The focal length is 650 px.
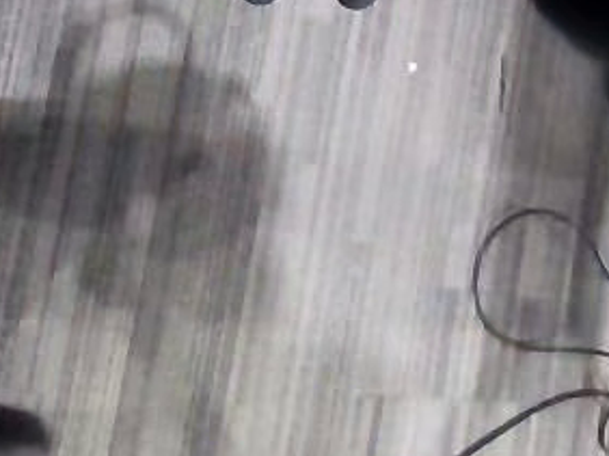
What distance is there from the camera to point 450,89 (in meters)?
0.702

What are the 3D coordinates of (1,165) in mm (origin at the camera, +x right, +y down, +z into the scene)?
(-256, -55, 567)

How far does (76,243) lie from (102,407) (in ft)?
0.491

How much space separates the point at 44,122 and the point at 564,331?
61.3 centimetres

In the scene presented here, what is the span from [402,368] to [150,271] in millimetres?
287

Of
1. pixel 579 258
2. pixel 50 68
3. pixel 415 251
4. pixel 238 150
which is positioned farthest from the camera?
pixel 579 258

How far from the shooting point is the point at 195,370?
0.645 m

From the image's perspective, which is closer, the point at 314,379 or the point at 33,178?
the point at 33,178

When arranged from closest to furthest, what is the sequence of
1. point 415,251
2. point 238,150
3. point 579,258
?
1. point 238,150
2. point 415,251
3. point 579,258

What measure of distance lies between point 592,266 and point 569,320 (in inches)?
2.81

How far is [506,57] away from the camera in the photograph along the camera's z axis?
722mm

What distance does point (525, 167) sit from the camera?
2.442 ft

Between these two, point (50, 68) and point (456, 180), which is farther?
point (456, 180)

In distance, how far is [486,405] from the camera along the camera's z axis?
75.9 centimetres

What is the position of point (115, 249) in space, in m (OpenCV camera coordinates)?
(-0.169, 0.017, 0.607)

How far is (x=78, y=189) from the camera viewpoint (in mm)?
591

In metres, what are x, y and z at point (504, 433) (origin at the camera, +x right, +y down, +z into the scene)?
(0.229, 0.230, 0.774)

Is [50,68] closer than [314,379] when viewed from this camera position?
Yes

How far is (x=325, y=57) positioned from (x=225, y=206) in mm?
180

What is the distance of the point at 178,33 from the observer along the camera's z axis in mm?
600

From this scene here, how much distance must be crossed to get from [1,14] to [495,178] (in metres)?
0.522

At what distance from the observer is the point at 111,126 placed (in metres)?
0.592

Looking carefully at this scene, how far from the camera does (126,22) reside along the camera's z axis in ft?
1.913
